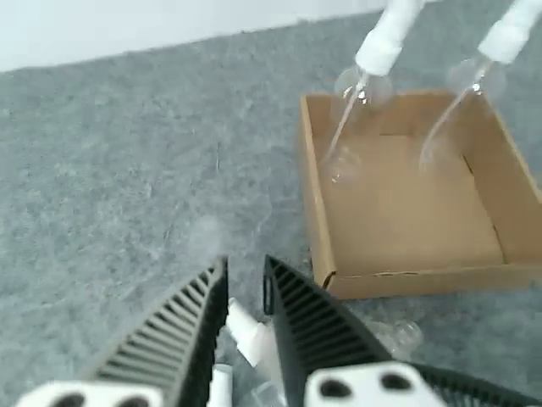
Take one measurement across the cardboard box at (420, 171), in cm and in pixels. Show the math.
Real span ≈ 16.1 cm
Edges: (416, 91), (427, 293)
Span in the image = √((427 - 416)² + (293 - 91)²) = 202 px
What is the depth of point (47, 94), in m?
0.376
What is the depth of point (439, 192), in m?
0.320
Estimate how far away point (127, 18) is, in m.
0.381
